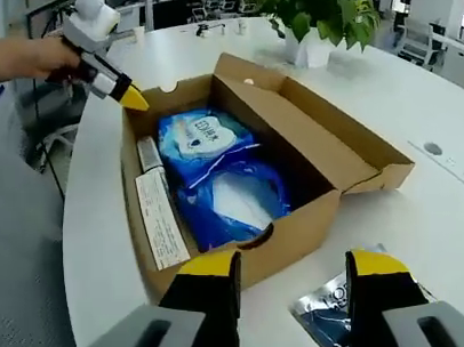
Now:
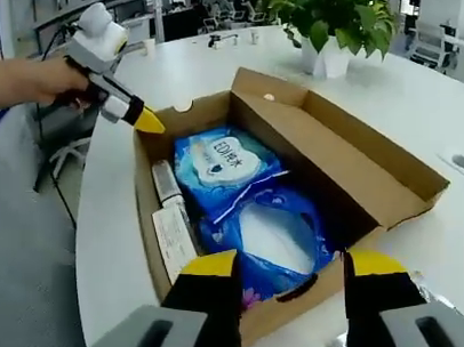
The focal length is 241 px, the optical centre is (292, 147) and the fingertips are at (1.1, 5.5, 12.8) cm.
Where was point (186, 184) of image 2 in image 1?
[168, 156]
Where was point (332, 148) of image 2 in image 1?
[303, 128]
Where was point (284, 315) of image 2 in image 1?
[246, 270]
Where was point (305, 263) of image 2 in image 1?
[266, 220]
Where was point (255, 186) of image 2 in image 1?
[228, 156]
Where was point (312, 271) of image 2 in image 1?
[269, 223]
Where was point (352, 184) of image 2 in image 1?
[317, 156]
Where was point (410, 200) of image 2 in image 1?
[366, 169]
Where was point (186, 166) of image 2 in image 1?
[169, 141]
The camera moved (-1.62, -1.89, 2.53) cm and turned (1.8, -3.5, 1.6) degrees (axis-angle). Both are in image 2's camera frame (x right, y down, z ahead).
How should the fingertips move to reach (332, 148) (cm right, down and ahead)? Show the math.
Match in image 1: (303, 128)
Lens distortion: small
Corrected for the turn = (303, 128) rotated by (-1.8, 3.5, -1.6) degrees = (317, 135)
Shift in x = 317 - 332 = -15 px
Pixels from centre = 317 - 292 = 25 px
Depth = (focal length * move right - pixels from centre * move ahead) / shift = (241 * (-1.62) - 25 * 2.53) / (-15) = (-390.42 - 63.25) / (-15) = -453.67 / (-15) = 30.2 cm
Right of the camera = (x - centre x) * depth / focal length = (332 - 292) * 30.2 / 241 = 5.0 cm
Down from the camera = (y - centre y) * depth / focal length = (148 - 147) * 30.2 / 241 = 0.1 cm
Offset = (right, down, depth) - fingertips = (5.0, 0.1, 30.2) - (1.1, 5.5, 12.8) = (3.9, -5.4, 17.4) cm
Between the fingers? no
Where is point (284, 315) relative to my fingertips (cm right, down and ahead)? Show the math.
Match in image 1: (246, 270)
Lens distortion: too large to triangulate
Depth ≈ 14.4 cm
Right of the camera ≈ -0.6 cm
Down from the camera ≈ 12.2 cm
Offset = (right, down, depth) - fingertips = (-0.6, 12.2, 14.4) - (1.1, 5.5, 12.8) = (-1.7, 6.7, 1.6) cm
Between the fingers? no
